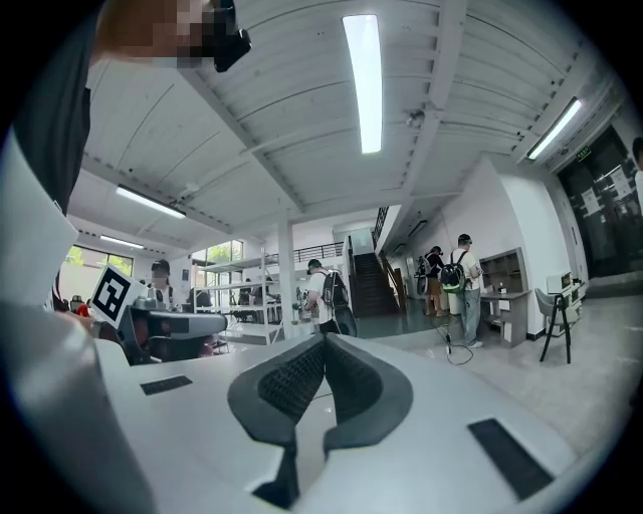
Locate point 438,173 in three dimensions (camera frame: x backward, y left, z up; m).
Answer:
(-2.222, -2.105, 1.590)

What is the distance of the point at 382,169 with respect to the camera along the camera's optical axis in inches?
87.75

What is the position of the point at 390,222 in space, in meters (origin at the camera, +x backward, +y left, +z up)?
(-4.160, -1.890, 1.054)

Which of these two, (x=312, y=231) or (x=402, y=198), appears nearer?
(x=402, y=198)

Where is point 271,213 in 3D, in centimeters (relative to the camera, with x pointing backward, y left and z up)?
(-327.8, 121.3, 103.1)

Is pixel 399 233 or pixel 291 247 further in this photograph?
pixel 399 233

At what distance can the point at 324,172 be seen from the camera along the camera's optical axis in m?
2.233

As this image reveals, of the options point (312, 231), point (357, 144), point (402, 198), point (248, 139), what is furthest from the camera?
point (312, 231)

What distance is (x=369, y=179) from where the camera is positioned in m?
2.467

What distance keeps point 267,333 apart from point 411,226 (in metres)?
5.051

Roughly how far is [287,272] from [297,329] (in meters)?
1.132

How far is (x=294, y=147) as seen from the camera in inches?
67.51

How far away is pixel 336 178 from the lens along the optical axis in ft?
7.880

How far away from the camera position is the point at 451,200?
2.831m

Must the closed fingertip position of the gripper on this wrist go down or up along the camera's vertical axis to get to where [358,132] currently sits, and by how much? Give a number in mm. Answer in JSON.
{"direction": "up", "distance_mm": 1630}

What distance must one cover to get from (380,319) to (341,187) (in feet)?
11.178

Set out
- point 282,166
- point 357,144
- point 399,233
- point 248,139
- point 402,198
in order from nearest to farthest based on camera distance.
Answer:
1. point 248,139
2. point 357,144
3. point 282,166
4. point 402,198
5. point 399,233

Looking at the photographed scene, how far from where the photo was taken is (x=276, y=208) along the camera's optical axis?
309.2 cm

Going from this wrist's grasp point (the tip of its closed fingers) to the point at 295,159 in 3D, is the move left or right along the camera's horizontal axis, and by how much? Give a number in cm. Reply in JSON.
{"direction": "left", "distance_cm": 40.8}

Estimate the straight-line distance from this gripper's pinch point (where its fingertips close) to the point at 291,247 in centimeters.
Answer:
318.2

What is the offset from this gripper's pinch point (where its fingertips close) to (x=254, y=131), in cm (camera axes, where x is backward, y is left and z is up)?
(-128.5, 82.5, 156.4)

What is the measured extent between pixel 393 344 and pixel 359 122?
3.062m

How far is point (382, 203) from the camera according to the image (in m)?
2.839

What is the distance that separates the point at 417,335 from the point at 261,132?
3768mm

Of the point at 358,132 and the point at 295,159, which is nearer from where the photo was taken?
the point at 358,132

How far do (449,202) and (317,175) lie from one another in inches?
124.21

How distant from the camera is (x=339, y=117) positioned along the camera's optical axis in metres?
1.254
